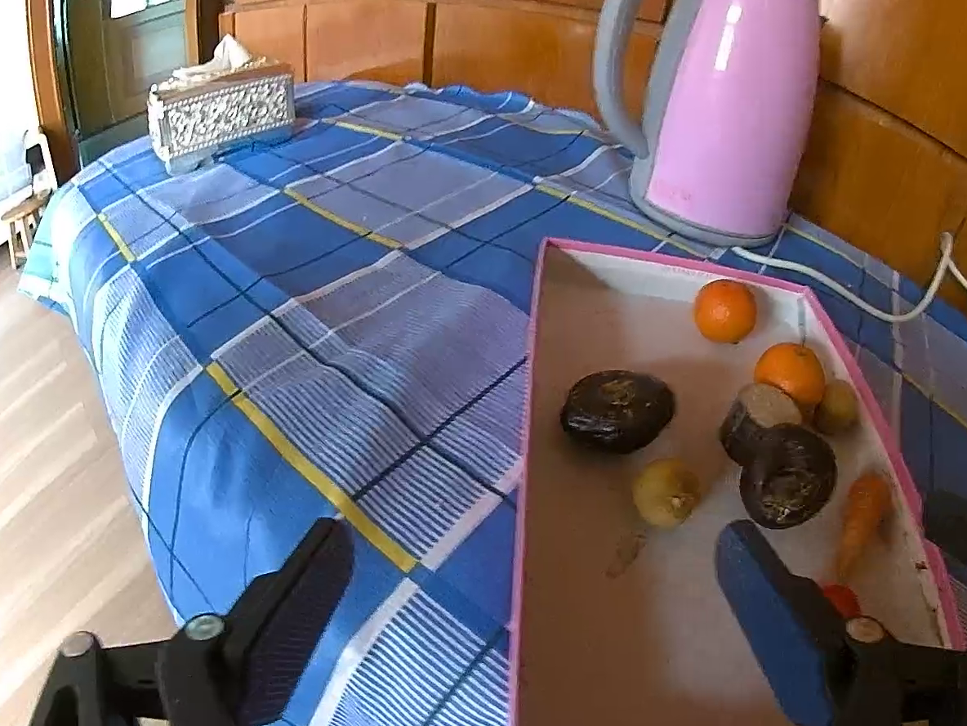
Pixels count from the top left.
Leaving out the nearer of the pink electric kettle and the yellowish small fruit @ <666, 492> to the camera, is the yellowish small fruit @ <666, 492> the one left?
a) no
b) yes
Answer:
a)
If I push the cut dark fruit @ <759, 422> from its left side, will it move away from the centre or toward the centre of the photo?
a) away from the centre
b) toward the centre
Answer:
a)
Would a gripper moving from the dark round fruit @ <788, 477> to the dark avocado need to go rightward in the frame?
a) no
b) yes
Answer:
a)
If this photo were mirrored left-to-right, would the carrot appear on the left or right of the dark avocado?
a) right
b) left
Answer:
b)
